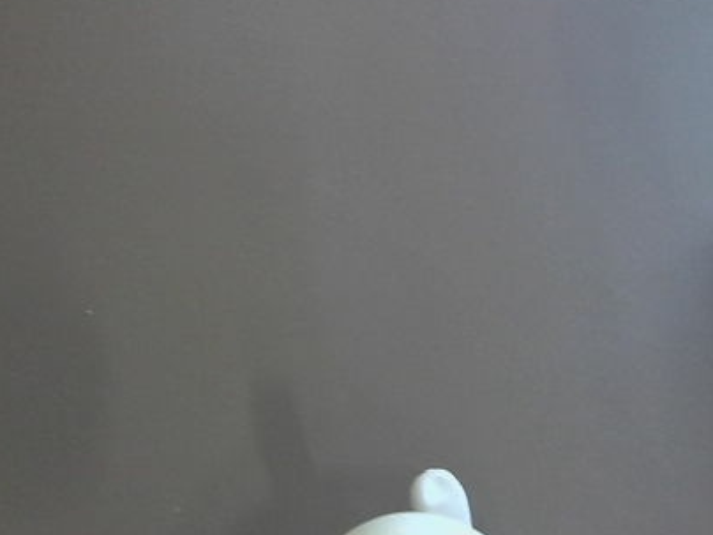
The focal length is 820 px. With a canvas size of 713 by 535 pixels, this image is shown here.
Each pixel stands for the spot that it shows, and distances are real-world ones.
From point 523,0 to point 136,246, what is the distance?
198 mm

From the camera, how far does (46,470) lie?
25.3 centimetres

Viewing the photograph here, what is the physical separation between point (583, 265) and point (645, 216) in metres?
0.04

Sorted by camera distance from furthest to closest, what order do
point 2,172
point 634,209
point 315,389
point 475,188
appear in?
1. point 634,209
2. point 475,188
3. point 315,389
4. point 2,172

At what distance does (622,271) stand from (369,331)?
0.13m

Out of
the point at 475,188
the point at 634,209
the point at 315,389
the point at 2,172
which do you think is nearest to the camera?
the point at 2,172

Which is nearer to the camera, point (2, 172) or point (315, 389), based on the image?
point (2, 172)

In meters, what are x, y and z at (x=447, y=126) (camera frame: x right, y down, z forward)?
(0.036, -0.057, 0.331)

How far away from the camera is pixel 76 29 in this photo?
27.5cm

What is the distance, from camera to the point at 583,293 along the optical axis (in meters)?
0.35

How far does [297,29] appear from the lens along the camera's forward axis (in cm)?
30.9

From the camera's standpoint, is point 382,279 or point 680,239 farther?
point 680,239

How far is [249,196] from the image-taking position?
292mm

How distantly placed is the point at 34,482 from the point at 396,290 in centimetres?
14.2

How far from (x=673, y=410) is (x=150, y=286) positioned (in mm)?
232

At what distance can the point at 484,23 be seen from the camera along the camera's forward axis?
0.35 meters

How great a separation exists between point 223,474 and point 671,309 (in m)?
0.21

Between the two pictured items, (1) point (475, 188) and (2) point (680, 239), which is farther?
(2) point (680, 239)

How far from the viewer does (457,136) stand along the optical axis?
0.33 m

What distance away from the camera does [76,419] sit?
25.8 centimetres

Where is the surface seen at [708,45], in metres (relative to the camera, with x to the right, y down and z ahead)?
(0.169, -0.107, 0.399)

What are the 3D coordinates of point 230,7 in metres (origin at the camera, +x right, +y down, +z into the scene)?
(-0.046, -0.094, 0.299)

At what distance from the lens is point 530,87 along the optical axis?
0.35 meters
